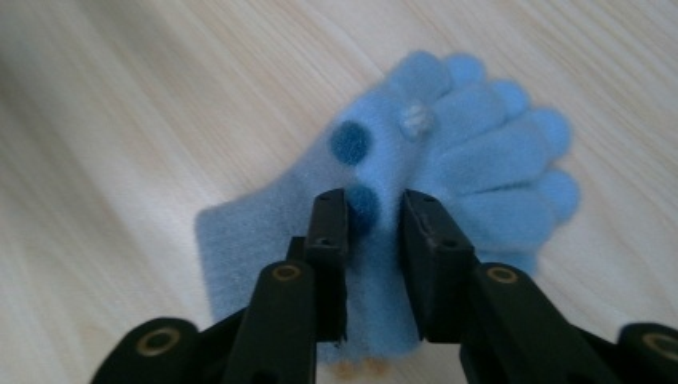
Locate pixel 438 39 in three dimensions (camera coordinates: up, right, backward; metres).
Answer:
(0.063, 0.042, -0.143)

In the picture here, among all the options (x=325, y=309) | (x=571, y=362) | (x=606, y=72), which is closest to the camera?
(x=571, y=362)

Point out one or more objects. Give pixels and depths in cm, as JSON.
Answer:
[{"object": "gloves", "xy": [470, 160], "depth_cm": 10.0}]

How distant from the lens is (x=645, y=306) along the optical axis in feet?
0.400

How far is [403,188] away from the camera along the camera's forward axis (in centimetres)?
9.4

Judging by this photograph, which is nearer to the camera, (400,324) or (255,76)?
(400,324)

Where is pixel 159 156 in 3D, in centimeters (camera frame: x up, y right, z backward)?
(1.5, -7.6, -14.7)

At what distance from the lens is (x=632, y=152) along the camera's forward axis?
13.0 centimetres

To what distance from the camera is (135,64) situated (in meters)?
0.155

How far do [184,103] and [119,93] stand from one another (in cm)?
3.2

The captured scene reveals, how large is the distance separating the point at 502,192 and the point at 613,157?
0.066 metres

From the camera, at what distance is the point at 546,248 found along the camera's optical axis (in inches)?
5.03

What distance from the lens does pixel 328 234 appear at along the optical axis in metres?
0.074

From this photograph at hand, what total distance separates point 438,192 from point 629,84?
0.326ft

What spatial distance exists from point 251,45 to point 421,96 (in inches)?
3.49

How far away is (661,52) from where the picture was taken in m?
0.134

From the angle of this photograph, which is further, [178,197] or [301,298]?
[178,197]

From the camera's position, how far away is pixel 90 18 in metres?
0.161
